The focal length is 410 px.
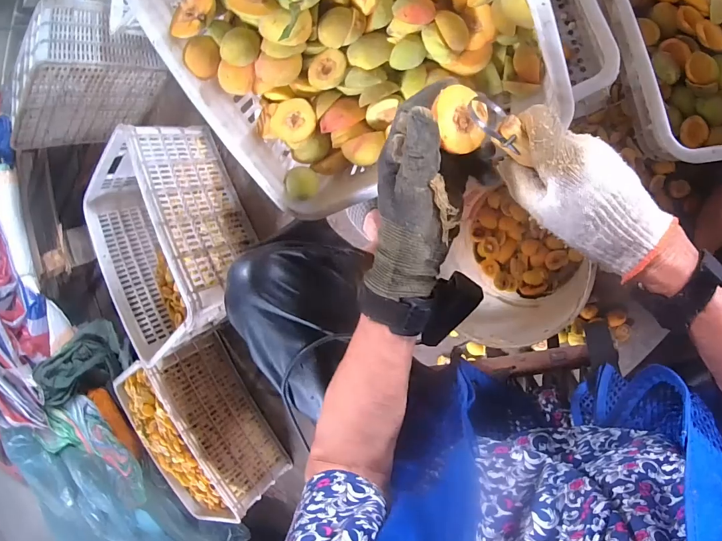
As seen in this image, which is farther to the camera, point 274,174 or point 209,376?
point 209,376

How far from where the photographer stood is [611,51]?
323 mm

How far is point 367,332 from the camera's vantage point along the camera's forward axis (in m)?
0.32

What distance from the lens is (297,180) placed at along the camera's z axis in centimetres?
47.5

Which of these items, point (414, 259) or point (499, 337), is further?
point (499, 337)

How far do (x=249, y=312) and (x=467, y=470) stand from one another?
0.901 feet

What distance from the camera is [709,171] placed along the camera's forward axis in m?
0.48

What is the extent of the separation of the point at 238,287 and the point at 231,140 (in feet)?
0.53

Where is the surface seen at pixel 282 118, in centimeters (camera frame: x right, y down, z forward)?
(-9.5, -16.6, 43.0)

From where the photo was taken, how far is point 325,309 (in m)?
0.43

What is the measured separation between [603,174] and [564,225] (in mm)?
44

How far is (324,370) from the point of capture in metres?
0.42

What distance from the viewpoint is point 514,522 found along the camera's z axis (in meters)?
0.21

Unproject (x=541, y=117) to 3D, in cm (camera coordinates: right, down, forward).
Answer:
(11.4, -10.3, 23.8)

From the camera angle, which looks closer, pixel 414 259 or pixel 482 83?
pixel 414 259

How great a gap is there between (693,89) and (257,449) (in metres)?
1.29

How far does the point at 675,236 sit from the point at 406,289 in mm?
201

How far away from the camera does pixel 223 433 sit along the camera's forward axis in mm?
1033

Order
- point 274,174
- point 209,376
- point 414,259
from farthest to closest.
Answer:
1. point 209,376
2. point 274,174
3. point 414,259

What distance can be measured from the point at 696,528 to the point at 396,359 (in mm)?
253

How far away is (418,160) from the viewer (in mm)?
268

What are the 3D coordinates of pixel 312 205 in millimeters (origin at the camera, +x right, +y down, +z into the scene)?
(-60, -78, 492)

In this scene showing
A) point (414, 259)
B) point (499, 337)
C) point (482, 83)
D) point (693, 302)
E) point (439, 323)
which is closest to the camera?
point (693, 302)
